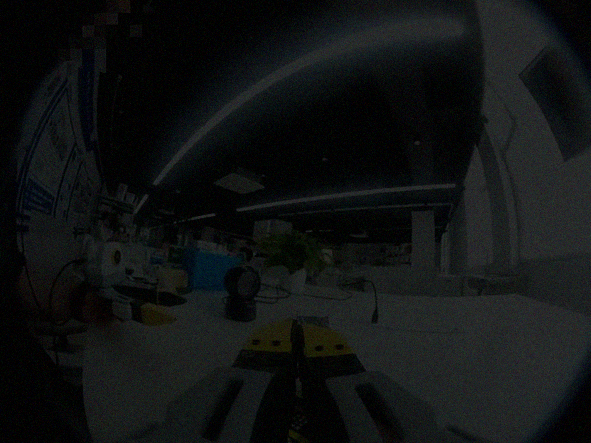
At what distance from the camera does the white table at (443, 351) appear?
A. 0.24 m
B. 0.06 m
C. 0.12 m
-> A
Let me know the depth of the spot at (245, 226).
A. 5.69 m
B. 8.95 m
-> A
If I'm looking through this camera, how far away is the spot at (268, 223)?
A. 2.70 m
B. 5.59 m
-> B
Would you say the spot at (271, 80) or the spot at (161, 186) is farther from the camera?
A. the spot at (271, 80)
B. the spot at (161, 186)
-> B
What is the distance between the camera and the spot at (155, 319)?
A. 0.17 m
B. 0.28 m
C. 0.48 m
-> A
